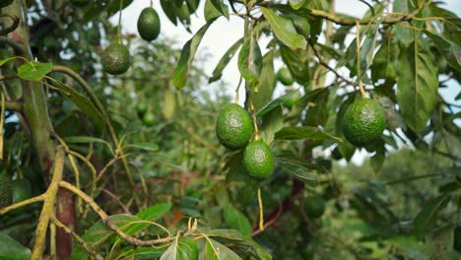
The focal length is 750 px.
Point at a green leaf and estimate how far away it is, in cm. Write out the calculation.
Pixel: (417, 85)
Endpoints: (417, 38), (417, 131)
Size in the image = 131 - 38 = 93 px
Physical size: about 17.2 cm
Distance from the camera = focal length * physical size / size in the image = 750 * 17.2 / 93 = 138.7 cm
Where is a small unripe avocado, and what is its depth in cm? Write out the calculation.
Pixel: (363, 122)
Endpoints: (353, 144), (374, 100)
Size in the image = sqrt((374 - 353)^2 + (144 - 100)^2) = 49 px
Physical size: about 7.8 cm
Distance from the camera = focal length * physical size / size in the image = 750 * 7.8 / 49 = 119.4 cm
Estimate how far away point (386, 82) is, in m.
1.483
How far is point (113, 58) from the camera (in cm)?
134.0
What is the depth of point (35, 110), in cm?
124.1
